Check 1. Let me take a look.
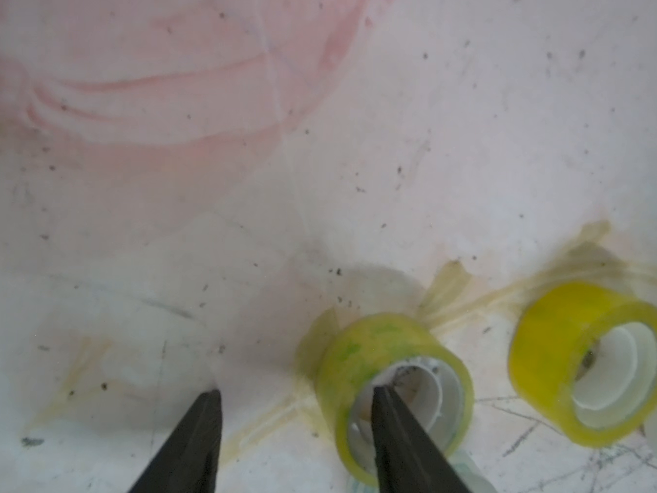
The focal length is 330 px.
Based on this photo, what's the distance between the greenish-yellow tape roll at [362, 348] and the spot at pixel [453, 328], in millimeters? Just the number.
37
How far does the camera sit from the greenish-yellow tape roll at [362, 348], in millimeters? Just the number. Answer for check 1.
97
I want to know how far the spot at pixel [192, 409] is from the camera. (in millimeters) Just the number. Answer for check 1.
83
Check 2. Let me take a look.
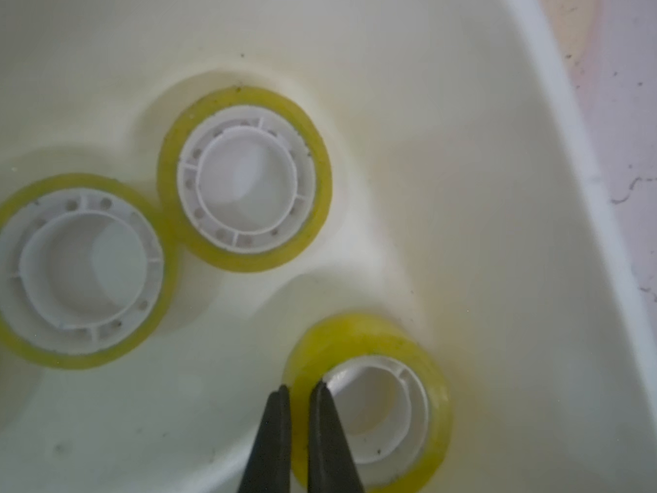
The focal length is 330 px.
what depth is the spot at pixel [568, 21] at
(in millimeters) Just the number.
137
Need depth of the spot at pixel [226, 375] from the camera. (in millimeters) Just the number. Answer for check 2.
98
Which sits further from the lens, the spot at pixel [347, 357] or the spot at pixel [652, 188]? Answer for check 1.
spot at pixel [652, 188]
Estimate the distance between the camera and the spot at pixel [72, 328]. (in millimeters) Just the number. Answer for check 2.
82
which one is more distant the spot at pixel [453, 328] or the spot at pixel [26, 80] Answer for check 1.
spot at pixel [453, 328]
